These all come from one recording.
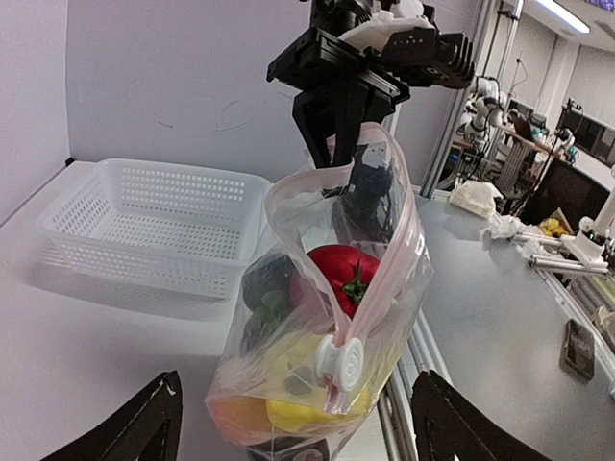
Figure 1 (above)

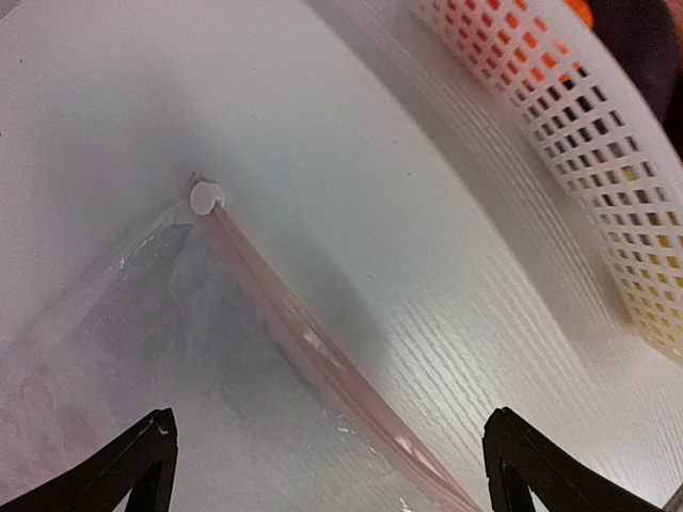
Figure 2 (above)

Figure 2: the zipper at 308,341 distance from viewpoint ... 175 millimetres.
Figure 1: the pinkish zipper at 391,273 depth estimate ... 135 millimetres.
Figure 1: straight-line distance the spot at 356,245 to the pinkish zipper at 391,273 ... 98 millimetres.
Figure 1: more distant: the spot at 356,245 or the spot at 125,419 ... The spot at 356,245.
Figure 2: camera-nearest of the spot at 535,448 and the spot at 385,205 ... The spot at 535,448.
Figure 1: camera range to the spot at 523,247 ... 776 millimetres.
